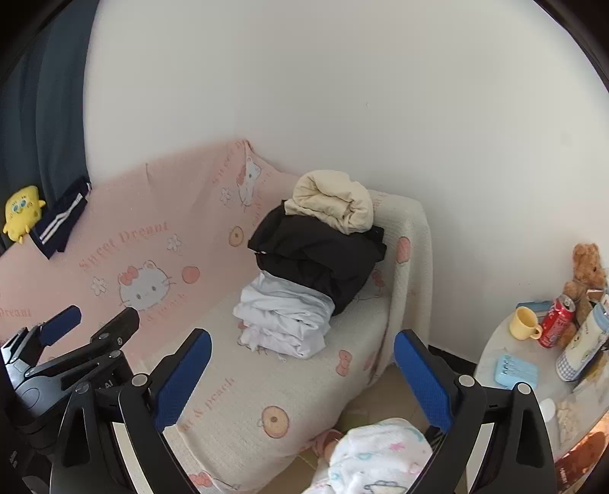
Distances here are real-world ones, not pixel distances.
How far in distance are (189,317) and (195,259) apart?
0.258 m

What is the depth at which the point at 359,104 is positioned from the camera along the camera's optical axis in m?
0.578

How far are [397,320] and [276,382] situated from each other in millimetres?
374

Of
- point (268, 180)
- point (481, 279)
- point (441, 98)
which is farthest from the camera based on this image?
point (268, 180)

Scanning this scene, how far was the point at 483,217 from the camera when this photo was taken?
19.99 inches

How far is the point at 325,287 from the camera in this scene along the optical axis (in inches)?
18.76

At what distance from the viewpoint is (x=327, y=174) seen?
1.593 feet

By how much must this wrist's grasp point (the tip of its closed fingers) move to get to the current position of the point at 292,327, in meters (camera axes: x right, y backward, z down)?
(-0.024, -0.324, 0.098)

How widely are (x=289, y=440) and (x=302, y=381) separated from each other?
13.4cm

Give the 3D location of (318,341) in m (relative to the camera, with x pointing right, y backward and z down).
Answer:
(0.032, -0.479, 0.175)

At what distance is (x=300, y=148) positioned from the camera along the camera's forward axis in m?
0.787

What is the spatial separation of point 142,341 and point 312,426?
0.522m

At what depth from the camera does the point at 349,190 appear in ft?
1.528

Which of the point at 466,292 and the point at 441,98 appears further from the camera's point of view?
the point at 466,292

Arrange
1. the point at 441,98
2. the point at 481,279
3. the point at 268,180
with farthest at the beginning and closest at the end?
the point at 268,180
the point at 481,279
the point at 441,98

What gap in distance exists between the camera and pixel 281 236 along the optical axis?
18.73 inches

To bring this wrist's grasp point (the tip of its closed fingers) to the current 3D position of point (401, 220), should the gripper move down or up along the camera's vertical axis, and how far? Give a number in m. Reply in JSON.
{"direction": "up", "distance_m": 0.132}

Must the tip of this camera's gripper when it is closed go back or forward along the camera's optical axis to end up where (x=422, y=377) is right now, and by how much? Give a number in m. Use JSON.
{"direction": "back", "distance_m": 0.050}

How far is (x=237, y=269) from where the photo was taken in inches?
31.46

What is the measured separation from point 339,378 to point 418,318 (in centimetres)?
34.9

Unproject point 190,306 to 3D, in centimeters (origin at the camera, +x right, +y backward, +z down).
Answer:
(-34.9, -65.1, 14.5)

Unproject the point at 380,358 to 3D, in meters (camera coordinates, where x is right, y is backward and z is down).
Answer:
(0.242, -0.659, 0.312)

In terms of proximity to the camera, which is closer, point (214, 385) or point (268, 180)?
point (214, 385)

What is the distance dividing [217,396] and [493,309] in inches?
33.97

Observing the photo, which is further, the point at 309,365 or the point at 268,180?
the point at 268,180

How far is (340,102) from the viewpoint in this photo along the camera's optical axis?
0.608 metres

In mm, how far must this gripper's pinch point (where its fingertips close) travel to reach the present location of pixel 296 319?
334
